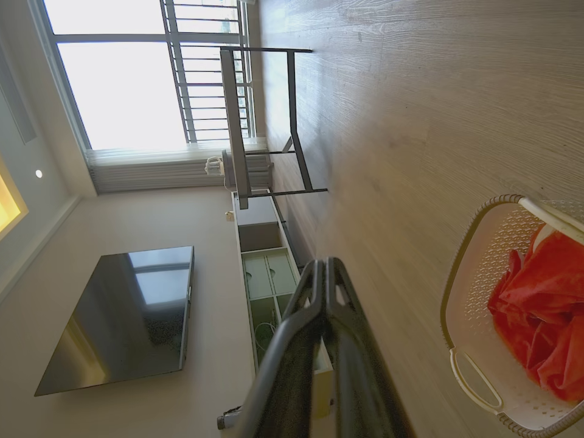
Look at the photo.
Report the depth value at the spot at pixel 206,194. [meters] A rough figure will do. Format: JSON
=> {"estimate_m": 3.6}
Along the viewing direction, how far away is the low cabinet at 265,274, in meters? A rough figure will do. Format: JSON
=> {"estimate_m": 1.9}
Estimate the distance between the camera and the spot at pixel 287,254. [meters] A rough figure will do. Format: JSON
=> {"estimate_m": 2.1}
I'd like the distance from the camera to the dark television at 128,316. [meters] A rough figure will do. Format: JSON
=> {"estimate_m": 2.0}
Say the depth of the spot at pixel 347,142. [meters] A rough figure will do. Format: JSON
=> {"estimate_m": 1.2}
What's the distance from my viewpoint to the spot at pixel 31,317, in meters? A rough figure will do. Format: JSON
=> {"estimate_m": 2.1}
